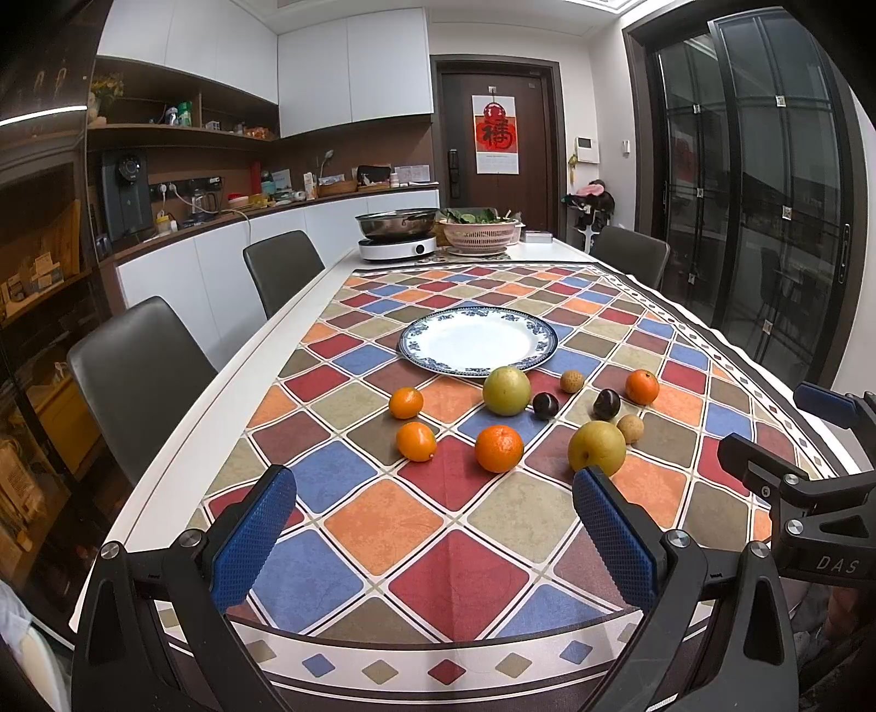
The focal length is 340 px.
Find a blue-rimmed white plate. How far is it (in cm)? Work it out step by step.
Location: (470, 342)
Endpoints: (399, 341), (558, 341)
Apparent span = 558 − 399 = 159 px
True span ≈ 21.7 cm
Distance from the camera = focal length × true span ÷ apparent span = 340 × 21.7 ÷ 159 = 46.4 cm
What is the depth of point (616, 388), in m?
0.36
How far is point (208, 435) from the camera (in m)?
0.32
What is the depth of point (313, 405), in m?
0.37
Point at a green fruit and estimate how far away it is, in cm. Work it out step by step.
Location: (506, 386)
Endpoints: (506, 366), (506, 416)
Apparent span = 416 − 366 = 50 px
True span ≈ 4.9 cm
Distance from the camera = focal length × true span ÷ apparent span = 340 × 4.9 ÷ 50 = 33.3 cm
